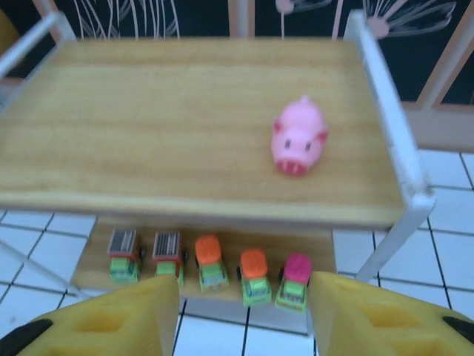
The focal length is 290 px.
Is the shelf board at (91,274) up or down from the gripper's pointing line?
down
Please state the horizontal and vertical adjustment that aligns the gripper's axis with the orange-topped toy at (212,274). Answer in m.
left: 0.026 m; down: 0.140 m
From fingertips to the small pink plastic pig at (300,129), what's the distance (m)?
0.104 m
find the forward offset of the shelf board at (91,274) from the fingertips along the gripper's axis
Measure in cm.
17.5 cm
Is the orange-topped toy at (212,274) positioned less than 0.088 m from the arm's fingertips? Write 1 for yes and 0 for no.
0
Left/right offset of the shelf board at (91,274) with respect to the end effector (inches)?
left: 6.5 in
